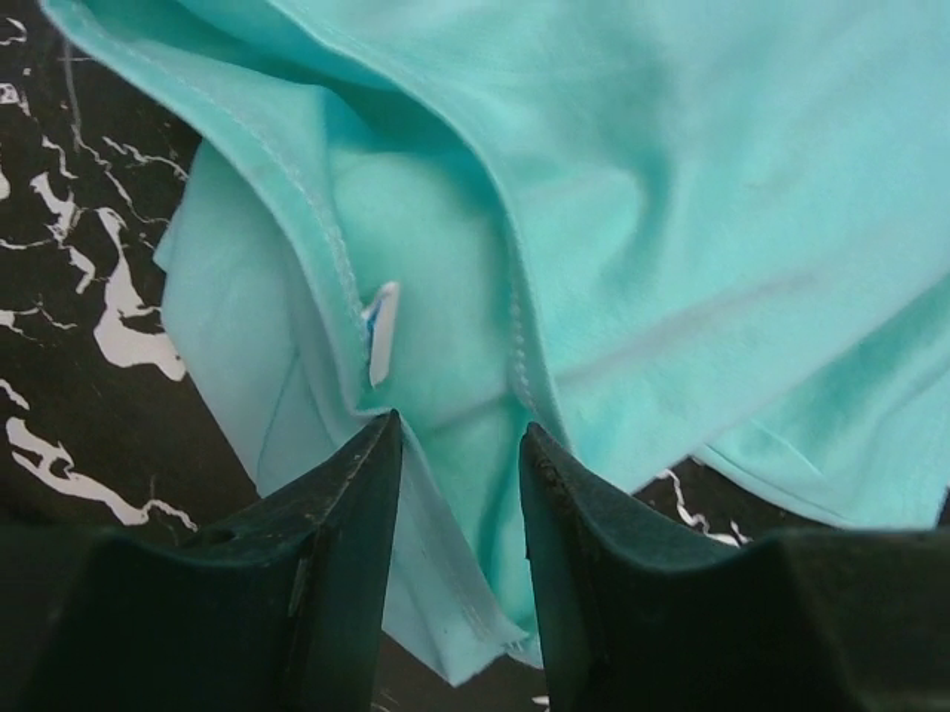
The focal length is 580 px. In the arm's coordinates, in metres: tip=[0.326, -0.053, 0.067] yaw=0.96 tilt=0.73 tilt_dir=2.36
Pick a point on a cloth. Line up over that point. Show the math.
Cloth: pixel (655, 221)
Spot straight below the gripper: (451, 423)
Gap right in the picture ≈ 0.051 m
Gap up in the picture ≈ 0.054 m
Picture right, in the arm's axes = (cos(yaw), sin(yaw)) = (cos(0.96), sin(0.96)) = (0.574, 0.819)
Picture up, in the arm's axes = (-sin(yaw), cos(yaw)) = (-0.819, 0.574)
Move = gap right · picture right + gap up · picture up = 0.051 · (0.574, 0.819) + 0.054 · (-0.819, 0.574) = (-0.015, 0.073) m
Target = tip + move = (0.326, -0.053) + (-0.015, 0.073) = (0.311, 0.020) m
Distance to move = √((-0.015)² + 0.073²) = 0.075 m
Lined up before the move (within 0.02 m)? 0.075 ≥ 0.02, so no
